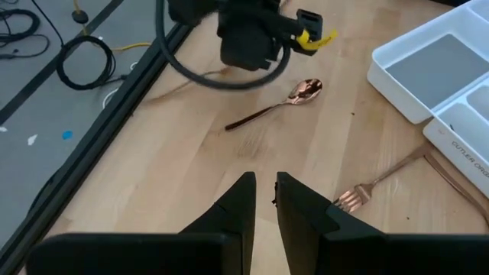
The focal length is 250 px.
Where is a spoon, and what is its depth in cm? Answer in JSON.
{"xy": [306, 91], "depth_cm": 37.5}
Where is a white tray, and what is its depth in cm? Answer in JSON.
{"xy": [429, 72], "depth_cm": 41.0}
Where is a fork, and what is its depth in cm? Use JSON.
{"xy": [357, 195], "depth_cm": 31.3}
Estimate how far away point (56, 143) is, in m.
1.251
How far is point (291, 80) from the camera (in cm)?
39.6
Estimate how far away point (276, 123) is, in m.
0.360
